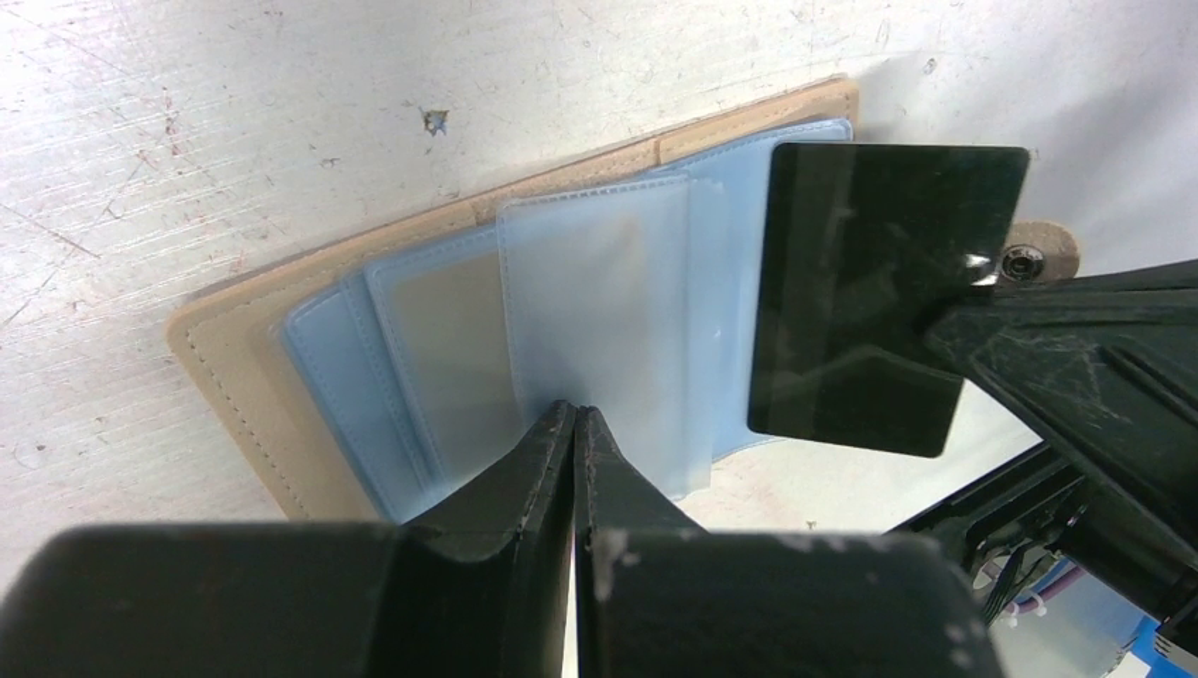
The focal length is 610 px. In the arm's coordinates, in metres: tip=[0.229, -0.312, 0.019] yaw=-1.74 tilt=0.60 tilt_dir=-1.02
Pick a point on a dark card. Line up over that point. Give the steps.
Dark card: at (887, 215)
Going straight down, the gripper lands at: (562, 400)
Error right in the image ≈ 0.078 m
Error up in the image ≈ 0.044 m
Image right, in the arm's axes = (cos(yaw), sin(yaw)) = (cos(-1.74), sin(-1.74)) = (-0.168, -0.986)
Image up, in the arm's axes = (-sin(yaw), cos(yaw)) = (0.986, -0.168)
Move = error right * image right + error up * image up = 0.078 * (-0.168, -0.986) + 0.044 * (0.986, -0.168) = (0.030, -0.084) m
Goal = tip + move = (0.229, -0.312) + (0.030, -0.084) = (0.259, -0.396) m
Distance to move = sqrt(0.030^2 + (-0.084)^2) = 0.089 m
Lined up before moving (within 0.02 m)? 0.089 >= 0.02, so no
